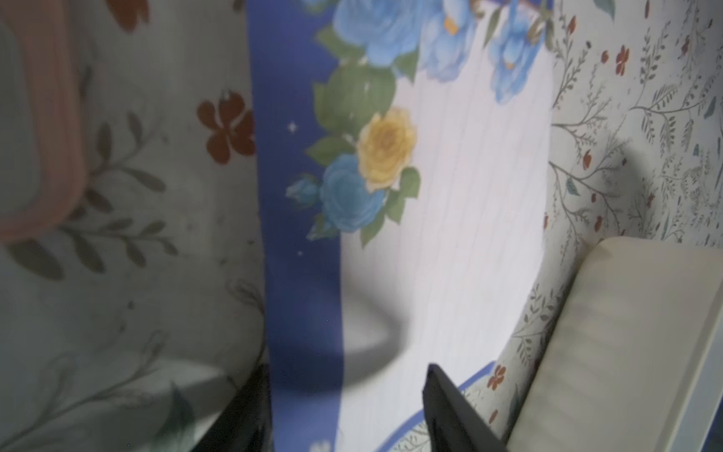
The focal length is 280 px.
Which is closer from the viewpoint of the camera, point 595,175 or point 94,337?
point 94,337

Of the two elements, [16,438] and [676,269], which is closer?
[16,438]

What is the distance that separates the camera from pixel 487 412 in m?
0.18

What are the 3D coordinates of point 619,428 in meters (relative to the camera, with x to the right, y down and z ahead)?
(0.142, 0.105, 0.166)

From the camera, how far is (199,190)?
7.3cm

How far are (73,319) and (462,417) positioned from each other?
98 millimetres

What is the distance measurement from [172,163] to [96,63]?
0.02m

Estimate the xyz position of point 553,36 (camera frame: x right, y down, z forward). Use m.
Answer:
(0.091, -0.085, 0.137)

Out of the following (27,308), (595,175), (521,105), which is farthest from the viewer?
(595,175)

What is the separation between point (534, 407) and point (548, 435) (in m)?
0.01

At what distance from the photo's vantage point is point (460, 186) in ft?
0.34

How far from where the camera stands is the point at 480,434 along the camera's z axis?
0.222 feet

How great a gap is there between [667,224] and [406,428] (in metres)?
0.33

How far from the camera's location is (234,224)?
3.13 inches

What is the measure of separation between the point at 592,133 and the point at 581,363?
136mm

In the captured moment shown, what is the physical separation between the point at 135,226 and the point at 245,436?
57 millimetres

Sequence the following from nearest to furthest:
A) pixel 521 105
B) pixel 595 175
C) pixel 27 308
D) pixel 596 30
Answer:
pixel 27 308 → pixel 521 105 → pixel 596 30 → pixel 595 175

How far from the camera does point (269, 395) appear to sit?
0.09m

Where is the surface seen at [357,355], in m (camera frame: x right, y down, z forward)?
(-0.002, 0.048, 0.112)

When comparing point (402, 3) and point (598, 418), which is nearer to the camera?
point (402, 3)

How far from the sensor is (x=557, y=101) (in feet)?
0.50

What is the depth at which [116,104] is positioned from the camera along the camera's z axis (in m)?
0.06

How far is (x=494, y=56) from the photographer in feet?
0.34
